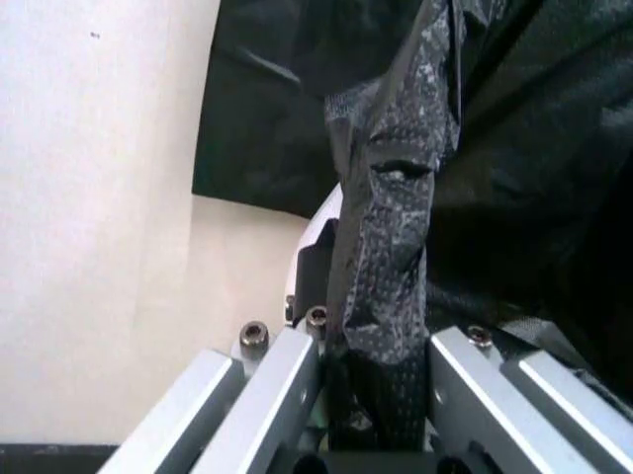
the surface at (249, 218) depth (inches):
16.3
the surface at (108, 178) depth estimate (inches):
14.0
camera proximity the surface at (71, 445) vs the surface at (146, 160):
surface at (146, 160)
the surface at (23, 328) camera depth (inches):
15.5
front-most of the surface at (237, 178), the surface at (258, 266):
surface at (237, 178)
